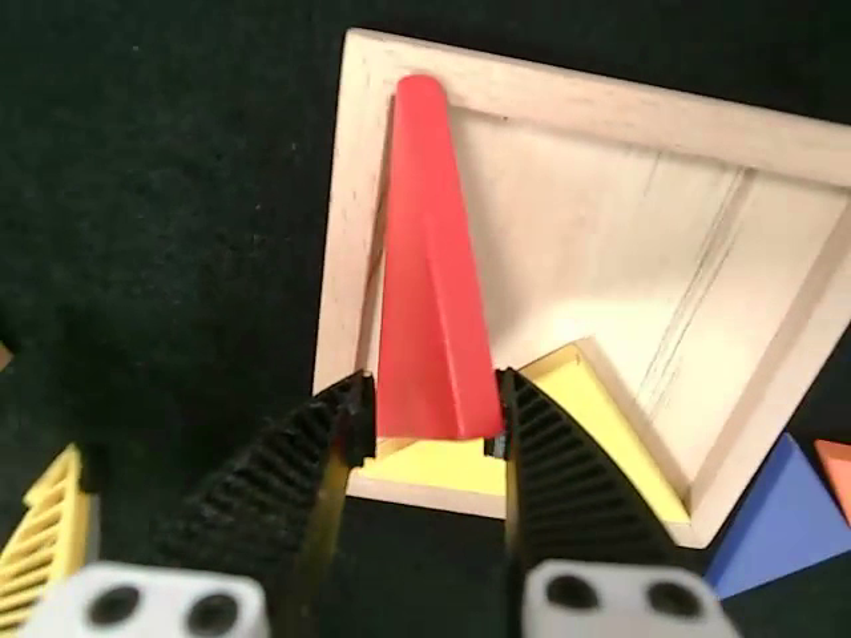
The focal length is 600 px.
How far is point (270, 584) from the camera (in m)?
0.080
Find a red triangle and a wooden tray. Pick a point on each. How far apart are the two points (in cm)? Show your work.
Red triangle: pixel (423, 266), depth ≈ 12.0 cm
Wooden tray: pixel (585, 109), depth ≈ 12.6 cm
Offset across the image ≈ 4.7 cm
Depth offset = 12.6 − 12.0 = 0.6 cm
Distance = √(offset across the image² + depth offset²) = √(4.7² + 0.6²) = 4.7 cm
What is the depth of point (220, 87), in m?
0.129
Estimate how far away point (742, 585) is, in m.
0.195
